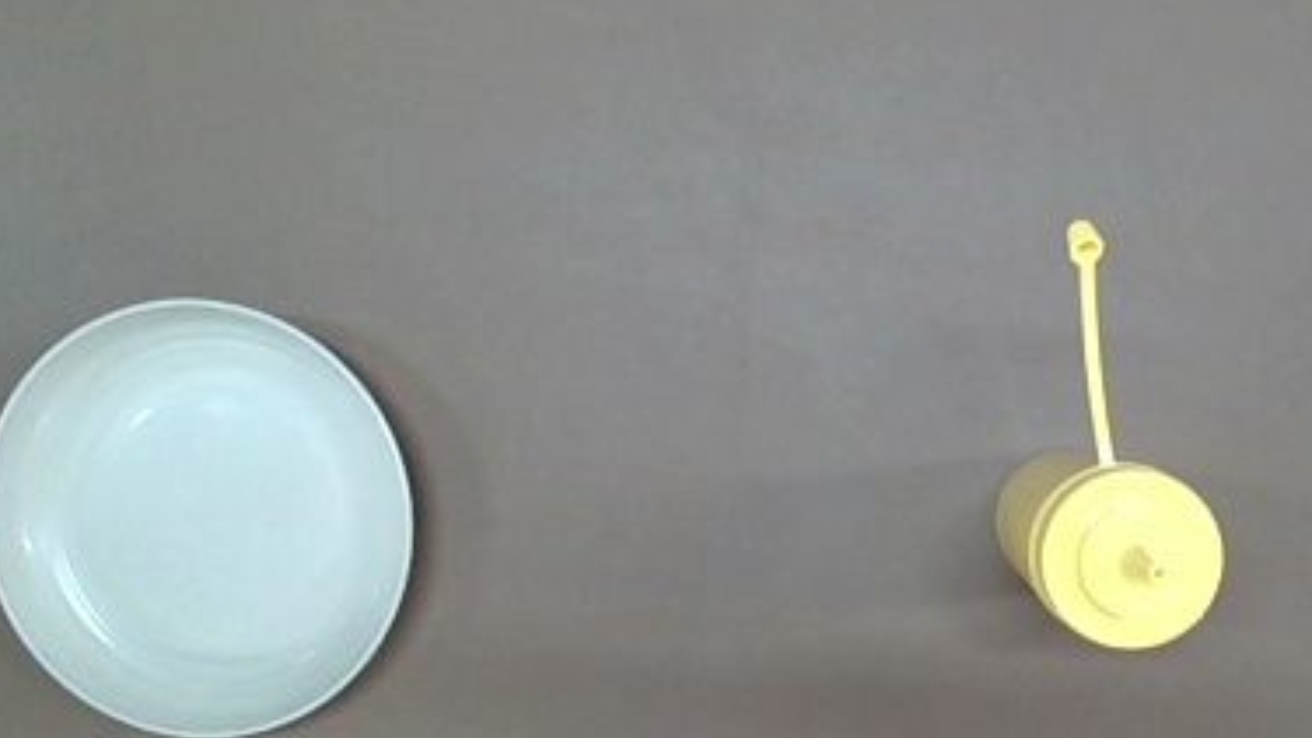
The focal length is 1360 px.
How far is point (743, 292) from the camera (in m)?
0.613
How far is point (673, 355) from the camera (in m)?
0.616
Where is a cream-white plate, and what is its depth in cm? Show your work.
Position in the image: (194, 487)
Endpoints: (195, 302), (195, 736)
Size in pixels = 736 - 302 = 434 px
Physical size ≈ 19.7 cm
Depth = focal length * physical size / size in pixels = 1360 * 19.7 / 434 = 61.7 cm
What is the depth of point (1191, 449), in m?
0.613
